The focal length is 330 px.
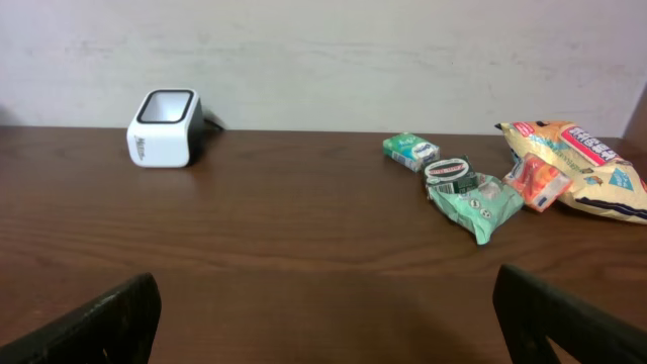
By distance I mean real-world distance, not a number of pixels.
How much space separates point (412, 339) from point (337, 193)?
218 millimetres

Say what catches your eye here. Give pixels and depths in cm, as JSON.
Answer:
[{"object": "scanner", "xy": [165, 128], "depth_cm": 45.7}]

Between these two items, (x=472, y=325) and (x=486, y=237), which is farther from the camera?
(x=486, y=237)

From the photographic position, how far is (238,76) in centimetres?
56.5

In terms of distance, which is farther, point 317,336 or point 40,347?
point 317,336

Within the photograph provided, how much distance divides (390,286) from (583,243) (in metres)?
0.242

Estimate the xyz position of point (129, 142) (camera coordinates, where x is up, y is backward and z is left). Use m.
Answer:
(0.054, -0.459, 0.269)

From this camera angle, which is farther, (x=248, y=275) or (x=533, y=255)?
(x=533, y=255)

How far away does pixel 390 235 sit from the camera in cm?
37.7

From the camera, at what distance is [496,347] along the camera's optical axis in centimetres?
26.3

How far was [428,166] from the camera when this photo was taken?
1.540 feet

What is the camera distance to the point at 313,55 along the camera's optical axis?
549 mm

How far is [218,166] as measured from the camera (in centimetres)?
50.9

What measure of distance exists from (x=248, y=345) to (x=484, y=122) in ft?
1.892

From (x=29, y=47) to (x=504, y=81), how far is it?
2.697 feet

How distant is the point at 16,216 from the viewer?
0.392 metres

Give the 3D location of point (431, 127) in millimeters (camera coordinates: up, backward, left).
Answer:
(101, -629, -212)

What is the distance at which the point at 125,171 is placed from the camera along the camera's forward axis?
0.488 meters
